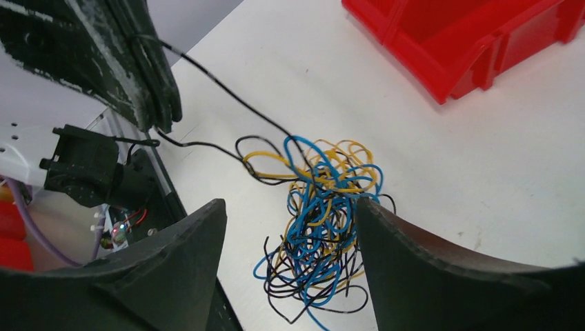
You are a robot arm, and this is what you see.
How far apart, point to point, are the surface at 551,194 and the red bin at pixel 483,41? Tell me briefly.
Estimated: 149 mm.
what's the gap in depth from the surface at 445,262 to the red bin at pixel 483,41
Tell me briefly.
196 mm, approximately.
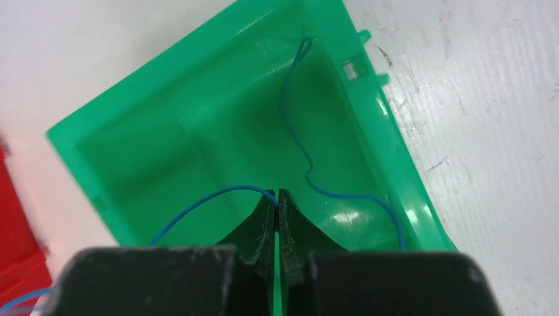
How far apart, point to point, are the green bin at pixel 151,164 and the surface at 134,235? Tell me briefly.
Estimated: 38 mm.
what's the gap in depth from the surface at 395,168 to the surface at 134,235
Tell me briefly.
28 mm, approximately.
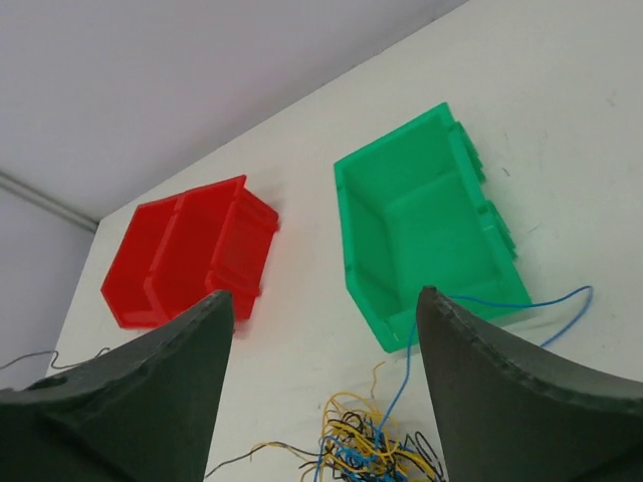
How far apart, point to point, are the surface at 320,41 and the surface at 338,57? Tell me briefly.
Estimated: 35 mm.
what's the gap in depth from the surface at 102,392 to the surface at 320,41
Tell me briefly.
550 mm, approximately.
